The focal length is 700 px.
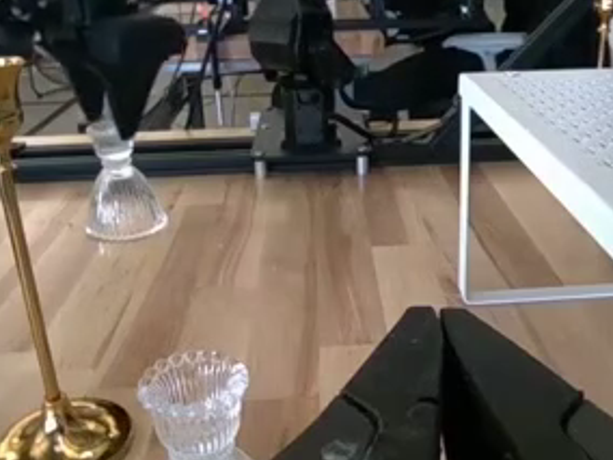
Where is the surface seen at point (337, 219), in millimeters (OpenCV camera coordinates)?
(30, -10, 644)

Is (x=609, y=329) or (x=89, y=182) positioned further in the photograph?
(x=89, y=182)

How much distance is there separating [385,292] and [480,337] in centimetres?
42.0

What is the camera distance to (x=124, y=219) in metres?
0.637

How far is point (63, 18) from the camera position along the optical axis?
0.520 metres

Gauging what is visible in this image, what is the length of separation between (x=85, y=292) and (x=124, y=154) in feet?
0.476

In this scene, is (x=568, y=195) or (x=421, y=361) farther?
(x=568, y=195)

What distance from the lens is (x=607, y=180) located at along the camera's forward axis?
0.784ft

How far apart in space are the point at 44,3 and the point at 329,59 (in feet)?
0.976

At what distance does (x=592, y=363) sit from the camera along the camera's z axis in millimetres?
405

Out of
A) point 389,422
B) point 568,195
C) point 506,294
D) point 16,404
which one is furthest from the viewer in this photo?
point 506,294

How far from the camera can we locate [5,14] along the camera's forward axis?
0.508 metres

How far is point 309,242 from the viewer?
23.46 inches

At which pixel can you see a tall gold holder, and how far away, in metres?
[29,286], 0.334 metres

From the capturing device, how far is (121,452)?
0.363 metres

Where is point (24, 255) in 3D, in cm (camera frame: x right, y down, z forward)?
(-12.7, 1.2, 33.1)

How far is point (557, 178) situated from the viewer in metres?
0.256

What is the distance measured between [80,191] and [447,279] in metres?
0.421
